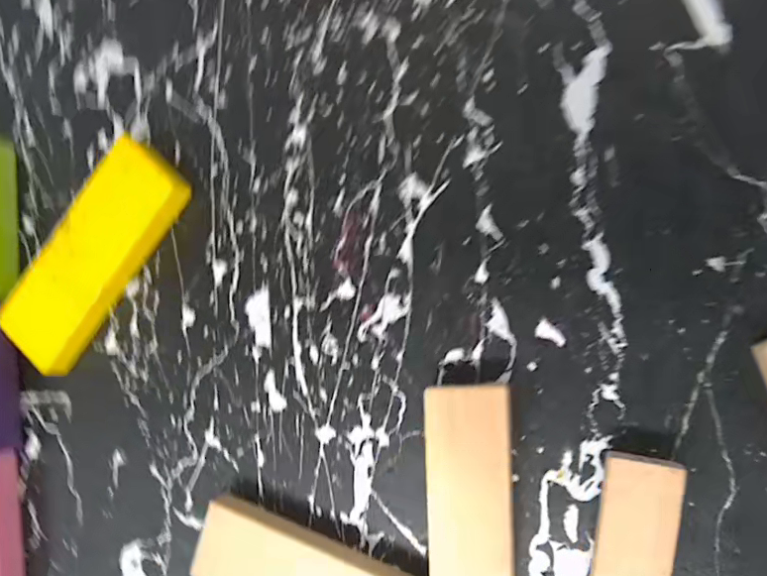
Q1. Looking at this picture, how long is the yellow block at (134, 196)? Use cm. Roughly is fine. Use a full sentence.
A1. The longest measurement of the yellow block at (134, 196) is around 9 cm.

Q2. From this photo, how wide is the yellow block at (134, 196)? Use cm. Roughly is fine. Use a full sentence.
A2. The physical width of the yellow block at (134, 196) comes out to 4 cm.

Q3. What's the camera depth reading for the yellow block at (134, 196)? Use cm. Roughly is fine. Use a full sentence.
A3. The yellow block at (134, 196) is at a depth of 26 cm.

